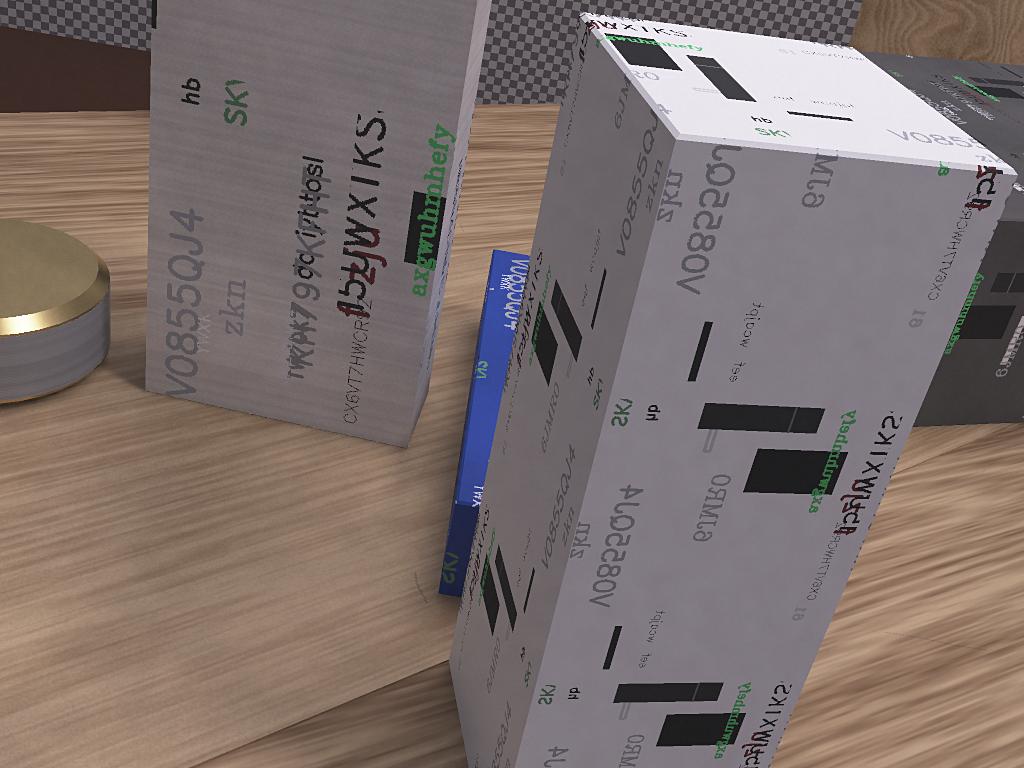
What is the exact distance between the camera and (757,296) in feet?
0.702

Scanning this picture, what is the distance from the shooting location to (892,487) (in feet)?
1.547

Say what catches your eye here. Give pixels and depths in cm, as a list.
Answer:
- box (705, 390): 22.3 cm

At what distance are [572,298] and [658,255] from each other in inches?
1.68

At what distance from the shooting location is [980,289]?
0.479m

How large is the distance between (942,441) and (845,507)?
0.933 ft

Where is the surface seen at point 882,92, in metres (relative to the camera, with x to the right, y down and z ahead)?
(0.074, -0.058, 0.238)

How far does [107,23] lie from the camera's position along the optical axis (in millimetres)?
2933

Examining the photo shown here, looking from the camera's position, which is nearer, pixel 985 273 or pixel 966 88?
pixel 985 273

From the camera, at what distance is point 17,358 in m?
0.403

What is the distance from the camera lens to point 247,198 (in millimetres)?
392

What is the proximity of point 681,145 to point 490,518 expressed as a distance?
138 mm

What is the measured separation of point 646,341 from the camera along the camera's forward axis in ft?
0.705

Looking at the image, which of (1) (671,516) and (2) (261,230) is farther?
(2) (261,230)

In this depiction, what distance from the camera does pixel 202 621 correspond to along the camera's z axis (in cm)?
34.5

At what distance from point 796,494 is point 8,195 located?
1.435 ft

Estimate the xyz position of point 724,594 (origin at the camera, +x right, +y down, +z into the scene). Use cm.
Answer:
(4.5, 4.5, 25.4)
